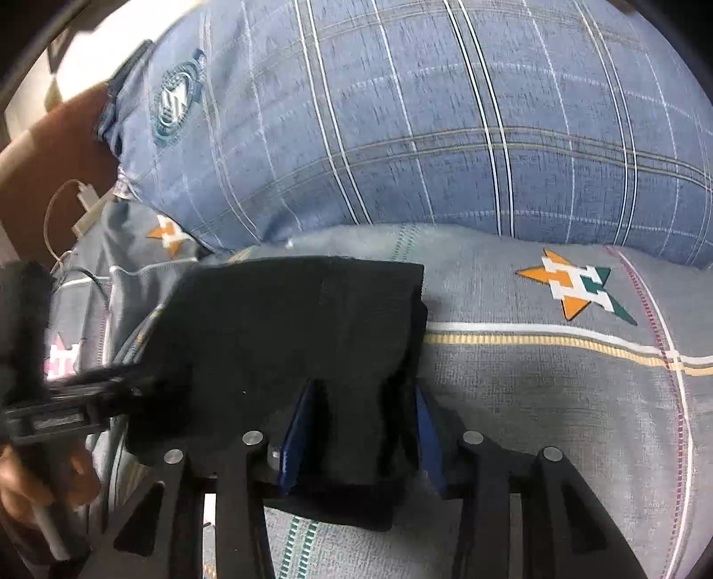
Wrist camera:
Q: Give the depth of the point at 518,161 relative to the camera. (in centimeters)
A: Approximately 19.5 cm.
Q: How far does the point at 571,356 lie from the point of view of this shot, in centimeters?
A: I'd say 13.2 cm.
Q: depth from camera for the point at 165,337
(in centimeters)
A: Maybe 16.4 cm.
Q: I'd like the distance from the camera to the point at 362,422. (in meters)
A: Its depth is about 0.109 m.
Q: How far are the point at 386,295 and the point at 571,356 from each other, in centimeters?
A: Roughly 12.4 cm in a straight line.
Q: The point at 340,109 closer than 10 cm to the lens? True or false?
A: False.
